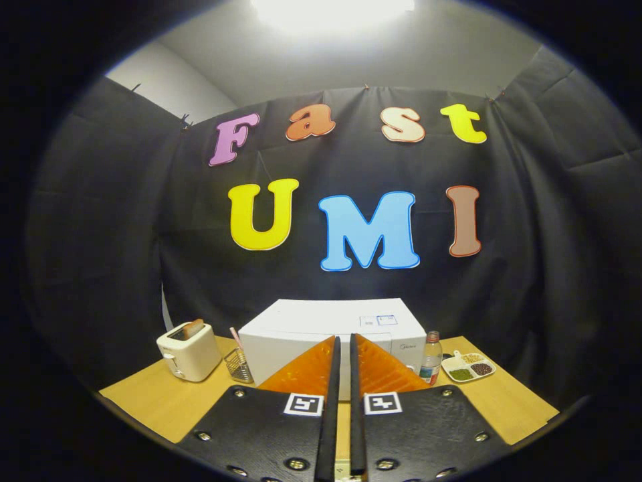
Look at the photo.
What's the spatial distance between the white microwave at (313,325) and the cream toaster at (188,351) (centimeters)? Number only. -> 36.2
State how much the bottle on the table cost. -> Can't tell from the photo.
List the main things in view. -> Gripper, white microwave, toaster, bottle, divided dish, wire basket, table, colorful letters, black curtain.
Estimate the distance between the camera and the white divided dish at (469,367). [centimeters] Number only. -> 42.4
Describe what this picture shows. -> A gripper with orange fingers faces a wooden table holding a few kitchen items, in front of a black curtain decorated with colorful letters.
